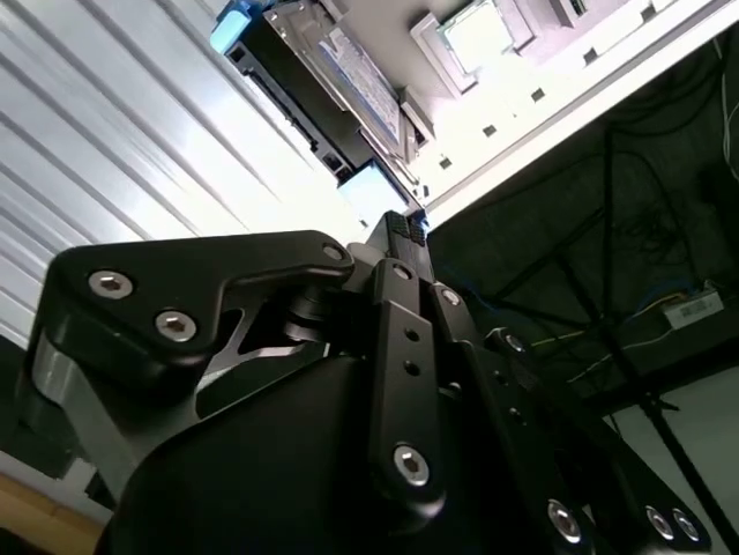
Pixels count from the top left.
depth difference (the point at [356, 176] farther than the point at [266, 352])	8.7 cm
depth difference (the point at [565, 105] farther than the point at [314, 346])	21.7 cm
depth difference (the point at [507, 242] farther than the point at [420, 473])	124.7 cm
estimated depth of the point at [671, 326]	145.1 cm
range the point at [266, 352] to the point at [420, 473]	5.3 cm
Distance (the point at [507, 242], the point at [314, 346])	127.4 cm
